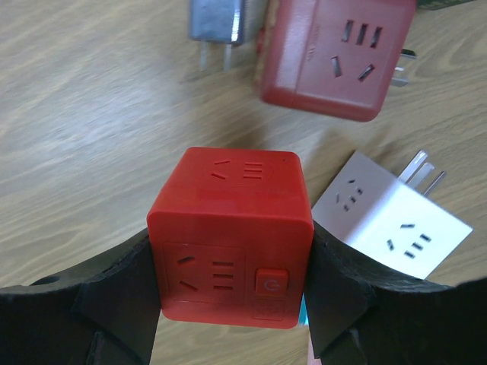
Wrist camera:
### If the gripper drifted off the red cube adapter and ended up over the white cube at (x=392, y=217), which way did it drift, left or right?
Right

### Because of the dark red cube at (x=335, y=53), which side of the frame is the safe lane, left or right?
Left

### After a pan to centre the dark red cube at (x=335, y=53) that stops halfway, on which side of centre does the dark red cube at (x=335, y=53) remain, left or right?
Right

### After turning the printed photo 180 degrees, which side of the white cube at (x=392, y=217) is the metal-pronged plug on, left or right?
Right

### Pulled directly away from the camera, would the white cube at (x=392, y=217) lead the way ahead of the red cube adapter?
Yes

